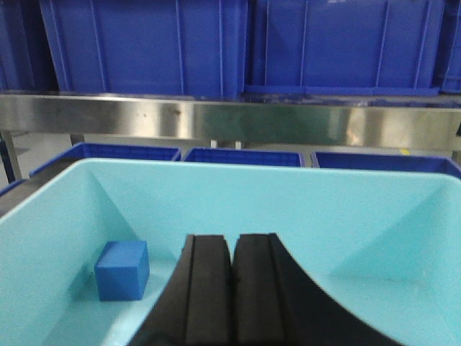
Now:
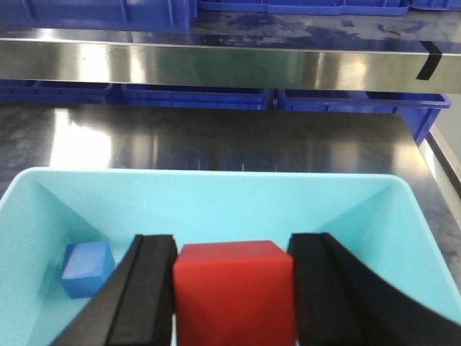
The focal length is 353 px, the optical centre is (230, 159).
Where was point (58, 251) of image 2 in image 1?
[93, 257]
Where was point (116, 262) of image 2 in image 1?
[148, 273]
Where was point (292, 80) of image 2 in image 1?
[332, 136]
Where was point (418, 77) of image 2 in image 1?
[457, 134]
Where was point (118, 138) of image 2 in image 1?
hidden
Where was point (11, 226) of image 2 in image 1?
[59, 203]
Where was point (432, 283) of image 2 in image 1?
out of view
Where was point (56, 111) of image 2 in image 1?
hidden
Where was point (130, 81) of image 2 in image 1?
[183, 136]
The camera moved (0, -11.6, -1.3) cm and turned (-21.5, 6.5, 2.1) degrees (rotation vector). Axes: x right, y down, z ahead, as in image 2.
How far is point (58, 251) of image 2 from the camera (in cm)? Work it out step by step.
In image 1: (93, 257)
Lens distortion: small
With the camera's turn undone = (93, 257) rotated by (21.5, -6.5, -2.1) degrees = (51, 129)
Parallax in y = 129 - 251 = -122 px
Pixels from centre = 129 - 159 = -30 px
Depth = (focal length × move down - pixels from centre × move ahead) / parallax = (353 × (-11.6) - (-30) × (-1.3)) / (-122) = (-4094.8 - 39) / (-122) = -4133.8 / (-122) = 33.9 cm
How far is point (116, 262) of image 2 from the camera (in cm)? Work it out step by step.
In image 1: (148, 273)
Lens distortion: small
With the camera's turn undone = (148, 273) rotated by (21.5, -6.5, -2.1) degrees = (111, 142)
Parallax in y = 142 - 262 = -120 px
Pixels from centre = 142 - 159 = -17 px
Depth = (focal length × move down - pixels from centre × move ahead) / parallax = (353 × (-11.6) - (-17) × (-1.3)) / (-120) = (-4094.8 - 22.1) / (-120) = -4116.9 / (-120) = 34.3 cm
